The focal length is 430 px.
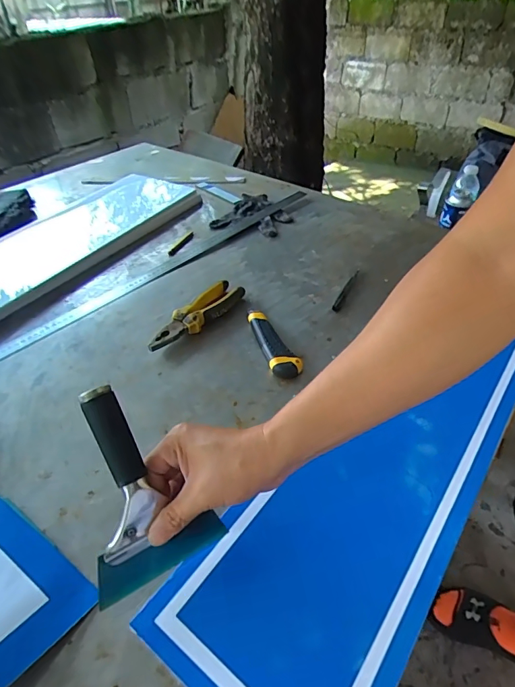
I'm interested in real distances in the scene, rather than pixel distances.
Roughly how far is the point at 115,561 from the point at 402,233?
0.77 meters

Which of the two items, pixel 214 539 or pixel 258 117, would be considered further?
pixel 258 117

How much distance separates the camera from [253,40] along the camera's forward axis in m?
1.63

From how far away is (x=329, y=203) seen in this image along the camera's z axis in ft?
3.24

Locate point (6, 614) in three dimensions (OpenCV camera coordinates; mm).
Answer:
(-213, 229, 365)

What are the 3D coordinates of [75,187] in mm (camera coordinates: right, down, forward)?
(-458, -391, 1087)

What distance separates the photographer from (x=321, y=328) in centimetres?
66.9

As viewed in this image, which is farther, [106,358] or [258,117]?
[258,117]

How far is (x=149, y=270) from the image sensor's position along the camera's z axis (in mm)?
800

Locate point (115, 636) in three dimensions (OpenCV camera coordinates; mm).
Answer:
(-121, 249, 368)

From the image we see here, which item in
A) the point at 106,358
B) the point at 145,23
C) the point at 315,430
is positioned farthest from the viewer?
the point at 145,23

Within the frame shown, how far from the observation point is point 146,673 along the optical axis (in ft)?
1.14

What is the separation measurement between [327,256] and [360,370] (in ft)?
1.67

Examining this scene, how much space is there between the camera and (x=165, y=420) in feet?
1.79

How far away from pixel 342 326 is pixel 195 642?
1.483 feet

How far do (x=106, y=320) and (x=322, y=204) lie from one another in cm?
56.8

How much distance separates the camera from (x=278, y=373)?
590mm

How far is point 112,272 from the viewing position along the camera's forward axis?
792mm

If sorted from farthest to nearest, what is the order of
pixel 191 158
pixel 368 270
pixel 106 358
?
pixel 191 158 → pixel 368 270 → pixel 106 358

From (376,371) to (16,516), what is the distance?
39.1 cm

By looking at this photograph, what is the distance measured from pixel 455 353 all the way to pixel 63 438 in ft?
1.46

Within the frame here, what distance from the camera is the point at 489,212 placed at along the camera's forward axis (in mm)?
305

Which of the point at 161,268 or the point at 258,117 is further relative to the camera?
the point at 258,117
